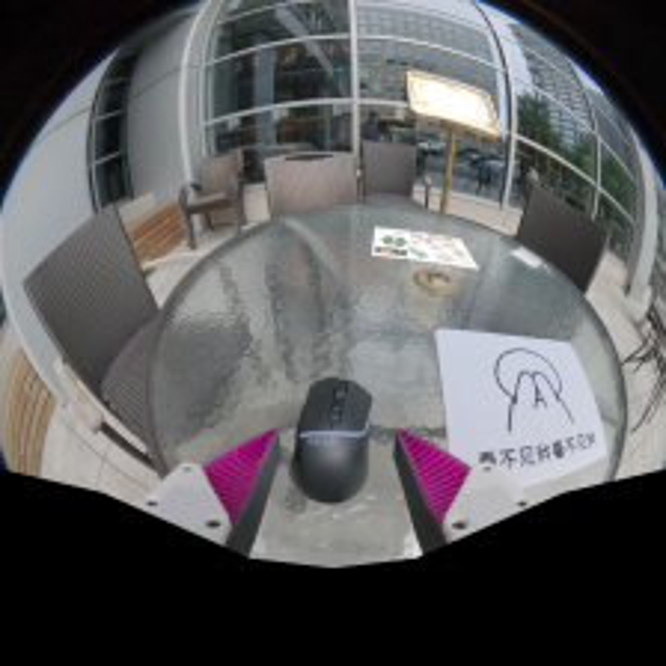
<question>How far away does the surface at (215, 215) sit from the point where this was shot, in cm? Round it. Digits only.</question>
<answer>277</answer>
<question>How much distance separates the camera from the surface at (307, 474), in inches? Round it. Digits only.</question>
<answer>7</answer>
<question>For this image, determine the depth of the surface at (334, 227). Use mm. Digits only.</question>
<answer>574</answer>
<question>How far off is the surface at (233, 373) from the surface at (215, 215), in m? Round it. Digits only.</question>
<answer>3.21</answer>
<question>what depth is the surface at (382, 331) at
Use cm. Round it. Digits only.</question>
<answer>32</answer>
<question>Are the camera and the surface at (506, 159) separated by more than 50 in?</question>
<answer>yes</answer>
